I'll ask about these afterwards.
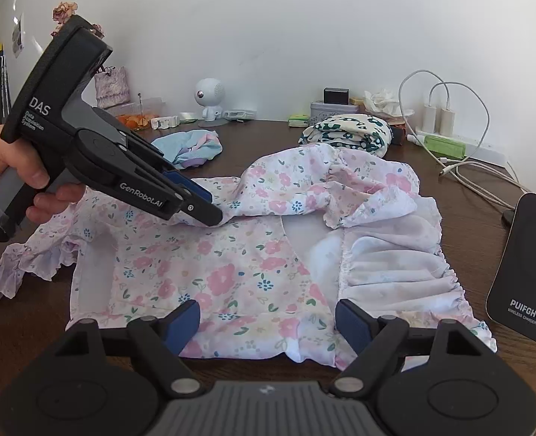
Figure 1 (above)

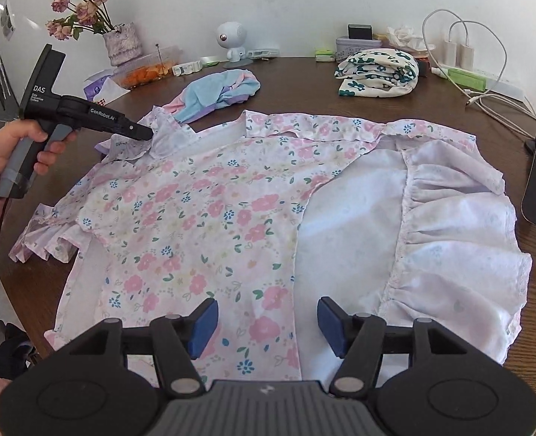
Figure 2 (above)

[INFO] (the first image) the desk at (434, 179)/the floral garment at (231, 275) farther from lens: the desk
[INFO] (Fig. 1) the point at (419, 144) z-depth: 49 centimetres
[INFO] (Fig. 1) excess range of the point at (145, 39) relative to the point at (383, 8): 33 centimetres
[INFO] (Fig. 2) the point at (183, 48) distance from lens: 81 centimetres
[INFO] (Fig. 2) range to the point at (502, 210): 16 centimetres
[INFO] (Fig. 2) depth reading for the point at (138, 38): 83 centimetres
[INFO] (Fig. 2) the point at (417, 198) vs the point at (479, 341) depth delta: 10 centimetres
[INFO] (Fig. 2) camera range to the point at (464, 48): 41 centimetres
